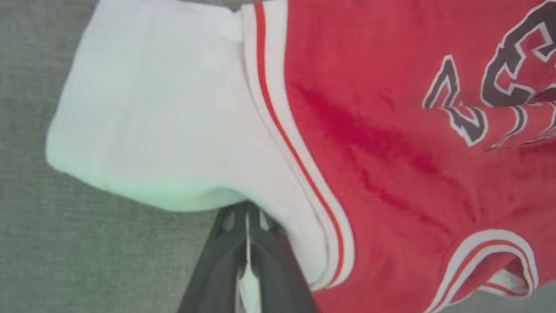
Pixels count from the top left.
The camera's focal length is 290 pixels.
- How much greater is the camera distance to the spot at [535, 66] than to the spot at [266, 65]?
A) 16.2 in B) 35.1 in C) 3.5 in D) 7.5 in
- C
- Tell me how far it is between the spot at [248, 87] and the spot at [523, 181].
A) 0.9 in B) 3.9 in C) 8.1 in D) 1.9 in
- C
- In terms of distance to the camera, which is greater: the spot at [248, 87] or the spot at [211, 283]?
A) the spot at [211, 283] B) the spot at [248, 87]
- B
- Depth estimate for the spot at [408, 67], please.
A) 5.7 in B) 1.9 in C) 1.1 in D) 3.3 in
- A
- Depth to the spot at [523, 181], please.
A) 8.1 in B) 4.2 in
- A
